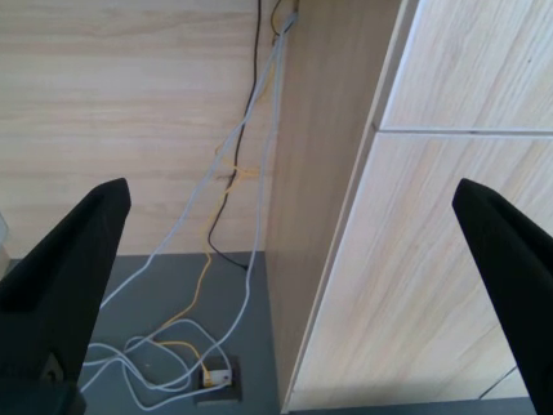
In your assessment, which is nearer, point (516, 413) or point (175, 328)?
point (516, 413)

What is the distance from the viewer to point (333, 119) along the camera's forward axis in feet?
1.69

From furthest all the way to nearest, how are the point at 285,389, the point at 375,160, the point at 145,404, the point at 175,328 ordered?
the point at 175,328 → the point at 145,404 → the point at 285,389 → the point at 375,160

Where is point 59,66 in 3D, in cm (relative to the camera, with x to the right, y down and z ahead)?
(-43.8, -28.5, 86.3)

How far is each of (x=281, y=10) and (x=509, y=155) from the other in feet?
1.74

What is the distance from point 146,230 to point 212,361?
406mm

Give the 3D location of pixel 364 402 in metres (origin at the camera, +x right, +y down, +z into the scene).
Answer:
(0.187, 0.418, 0.923)

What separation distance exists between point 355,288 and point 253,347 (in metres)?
0.63

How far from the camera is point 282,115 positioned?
904mm

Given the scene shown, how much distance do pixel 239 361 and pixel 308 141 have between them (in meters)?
0.69

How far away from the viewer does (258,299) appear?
121.7cm

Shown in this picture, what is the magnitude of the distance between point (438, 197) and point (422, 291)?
0.19 metres

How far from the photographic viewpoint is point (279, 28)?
0.82m

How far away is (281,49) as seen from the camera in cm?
83.3

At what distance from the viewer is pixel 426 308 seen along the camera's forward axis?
0.64 meters

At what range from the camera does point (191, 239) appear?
126.1 cm

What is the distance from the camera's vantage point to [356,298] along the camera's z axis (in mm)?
610

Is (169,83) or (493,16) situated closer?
(493,16)

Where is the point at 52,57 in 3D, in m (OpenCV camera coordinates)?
(-0.446, -0.298, 0.849)

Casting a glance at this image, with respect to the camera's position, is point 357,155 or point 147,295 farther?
point 147,295

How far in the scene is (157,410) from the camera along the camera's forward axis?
1031 mm

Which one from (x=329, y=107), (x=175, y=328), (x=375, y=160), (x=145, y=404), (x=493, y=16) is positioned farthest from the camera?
(x=175, y=328)

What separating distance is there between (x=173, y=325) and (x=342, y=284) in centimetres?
71.2
